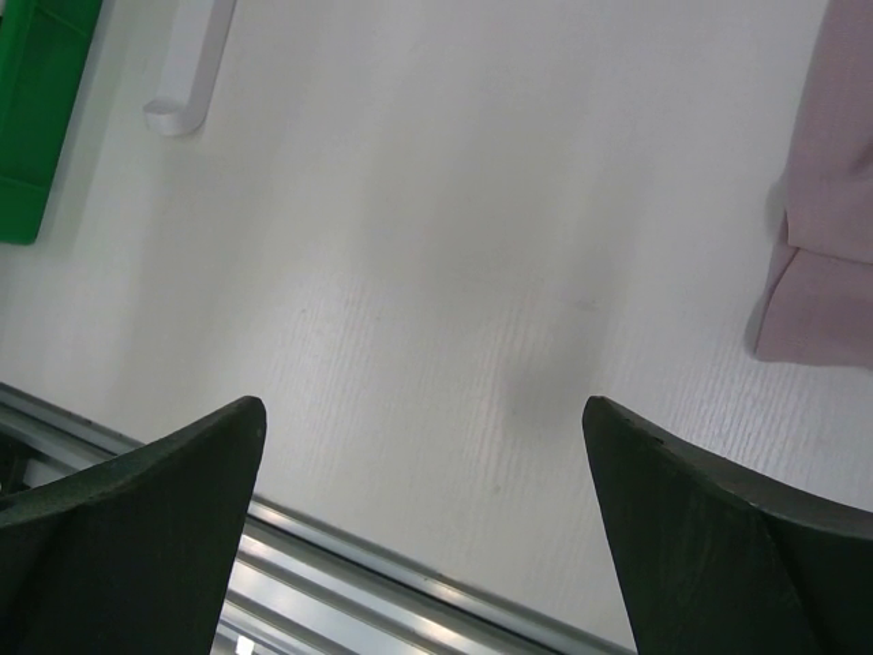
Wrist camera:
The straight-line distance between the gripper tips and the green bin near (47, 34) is 43.7 cm.
